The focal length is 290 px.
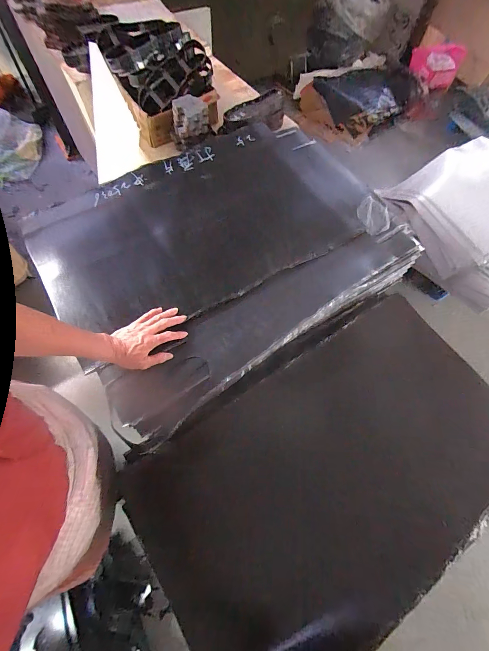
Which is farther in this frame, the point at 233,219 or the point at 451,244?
the point at 451,244

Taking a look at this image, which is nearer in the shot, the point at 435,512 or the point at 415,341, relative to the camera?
the point at 435,512

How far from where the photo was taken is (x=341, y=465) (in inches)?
30.49

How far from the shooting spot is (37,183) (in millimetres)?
2035

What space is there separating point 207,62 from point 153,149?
32.9cm

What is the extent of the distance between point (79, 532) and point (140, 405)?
0.23 metres

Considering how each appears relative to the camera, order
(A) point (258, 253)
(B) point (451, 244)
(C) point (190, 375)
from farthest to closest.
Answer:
(B) point (451, 244) → (A) point (258, 253) → (C) point (190, 375)

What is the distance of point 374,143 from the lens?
7.090ft

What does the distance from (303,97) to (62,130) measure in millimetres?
1770

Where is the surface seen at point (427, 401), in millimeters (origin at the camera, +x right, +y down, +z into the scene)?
(470, 195, 751)

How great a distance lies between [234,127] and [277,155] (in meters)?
0.22

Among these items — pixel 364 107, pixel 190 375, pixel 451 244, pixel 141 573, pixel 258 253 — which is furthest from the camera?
pixel 364 107

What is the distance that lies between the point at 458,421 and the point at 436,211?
1049 millimetres

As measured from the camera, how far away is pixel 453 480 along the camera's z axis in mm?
656

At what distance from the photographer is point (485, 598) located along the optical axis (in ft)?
3.68

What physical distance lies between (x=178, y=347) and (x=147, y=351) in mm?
67

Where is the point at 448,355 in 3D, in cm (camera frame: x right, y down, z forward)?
(52.3, 7.7, 74.8)

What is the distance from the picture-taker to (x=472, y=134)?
190.0 centimetres

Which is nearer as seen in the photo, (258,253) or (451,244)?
(258,253)

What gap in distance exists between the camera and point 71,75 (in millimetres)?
1172

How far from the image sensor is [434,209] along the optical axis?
1340 mm

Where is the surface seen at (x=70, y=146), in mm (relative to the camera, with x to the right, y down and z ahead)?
(-1190, -1229, 2000)

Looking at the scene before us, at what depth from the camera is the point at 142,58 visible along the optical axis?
0.99 meters
